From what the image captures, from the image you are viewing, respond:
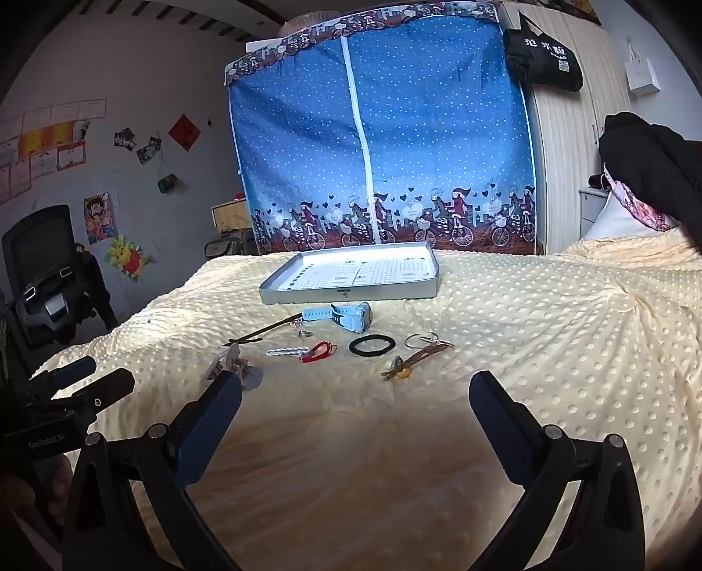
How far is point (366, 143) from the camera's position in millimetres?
1088

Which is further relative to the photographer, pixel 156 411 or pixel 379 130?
pixel 379 130

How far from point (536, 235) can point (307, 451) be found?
4.467 ft

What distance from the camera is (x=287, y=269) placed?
25.98 inches

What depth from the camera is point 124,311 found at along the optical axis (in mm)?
1618

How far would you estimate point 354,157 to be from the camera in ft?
3.724

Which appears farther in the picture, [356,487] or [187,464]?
[356,487]

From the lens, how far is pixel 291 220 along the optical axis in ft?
4.550

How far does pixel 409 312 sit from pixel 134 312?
2307 millimetres

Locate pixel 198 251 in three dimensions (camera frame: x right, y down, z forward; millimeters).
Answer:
(-1560, -456, 2373)

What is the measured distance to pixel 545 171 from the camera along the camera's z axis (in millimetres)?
928

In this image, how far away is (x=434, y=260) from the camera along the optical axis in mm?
540

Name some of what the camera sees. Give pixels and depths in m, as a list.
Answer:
- grey tray [351, 294]: 0.483 m
- scattered jewelry [373, 345]: 0.346 m

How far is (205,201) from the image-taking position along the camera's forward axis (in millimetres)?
2414

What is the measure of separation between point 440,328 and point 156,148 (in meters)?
2.782

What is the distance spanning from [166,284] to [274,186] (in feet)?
5.016

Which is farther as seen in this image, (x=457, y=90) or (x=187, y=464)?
(x=457, y=90)

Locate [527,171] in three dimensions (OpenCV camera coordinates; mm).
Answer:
(792, -566, 939)
